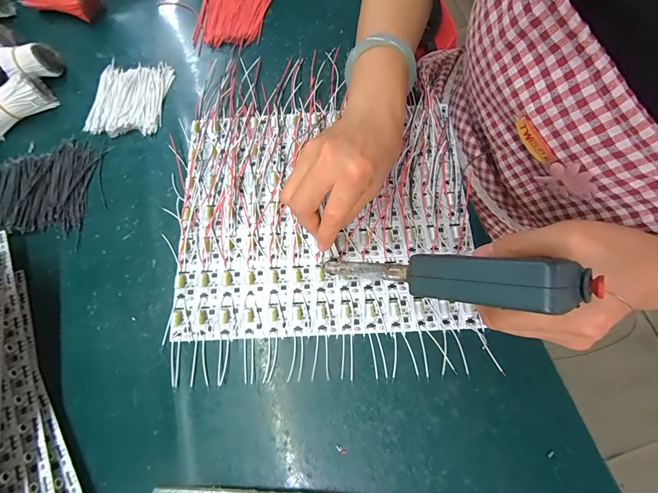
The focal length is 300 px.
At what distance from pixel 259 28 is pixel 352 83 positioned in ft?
0.637

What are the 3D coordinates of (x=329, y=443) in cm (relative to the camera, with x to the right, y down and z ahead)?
(0.1, 16.4, 25.1)

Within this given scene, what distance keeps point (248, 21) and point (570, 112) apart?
37.2cm

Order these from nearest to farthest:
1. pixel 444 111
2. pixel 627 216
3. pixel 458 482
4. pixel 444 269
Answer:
pixel 444 269 → pixel 627 216 → pixel 458 482 → pixel 444 111

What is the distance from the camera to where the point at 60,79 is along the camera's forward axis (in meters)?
0.365

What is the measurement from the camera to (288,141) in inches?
13.13

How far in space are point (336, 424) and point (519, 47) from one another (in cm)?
31.5

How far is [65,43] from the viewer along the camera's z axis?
1.249 ft

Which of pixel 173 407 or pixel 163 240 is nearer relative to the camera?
pixel 173 407

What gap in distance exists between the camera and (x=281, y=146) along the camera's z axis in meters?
0.333

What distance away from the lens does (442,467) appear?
9.60 inches

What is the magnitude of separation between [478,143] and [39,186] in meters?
0.473

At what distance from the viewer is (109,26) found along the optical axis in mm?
385

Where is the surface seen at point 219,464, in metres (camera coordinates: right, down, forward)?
(-0.090, 0.179, 0.246)

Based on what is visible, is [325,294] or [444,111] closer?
[325,294]

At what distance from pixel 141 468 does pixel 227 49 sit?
0.443m

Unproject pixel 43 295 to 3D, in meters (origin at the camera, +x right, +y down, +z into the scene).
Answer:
(-0.275, 0.048, 0.290)

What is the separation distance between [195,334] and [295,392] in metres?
0.106

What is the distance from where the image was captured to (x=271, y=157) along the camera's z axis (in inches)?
12.69

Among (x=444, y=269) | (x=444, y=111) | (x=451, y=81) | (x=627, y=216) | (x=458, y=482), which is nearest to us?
(x=444, y=269)

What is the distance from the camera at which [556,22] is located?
0.180 metres

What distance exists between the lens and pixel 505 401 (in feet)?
0.835

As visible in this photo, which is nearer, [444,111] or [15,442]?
[15,442]
